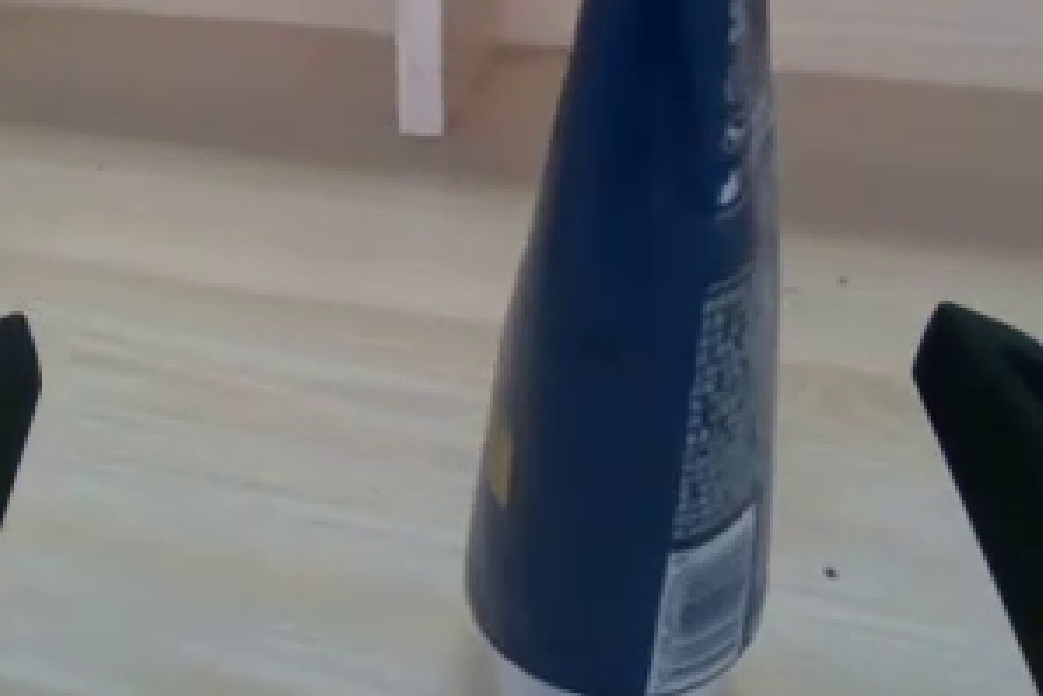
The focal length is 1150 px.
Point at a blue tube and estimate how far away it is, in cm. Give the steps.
Location: (635, 292)
Edges: (530, 234), (779, 270)
Span in pixels = √((779 − 530)² + (270 − 234)²) = 252 px
Real span ≈ 3.3 cm
Depth = focal length × real span / span in pixels = 1150 × 3.3 / 252 = 15.1 cm
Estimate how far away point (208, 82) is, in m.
0.51
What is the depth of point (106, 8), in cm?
56.1
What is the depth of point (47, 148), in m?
0.46
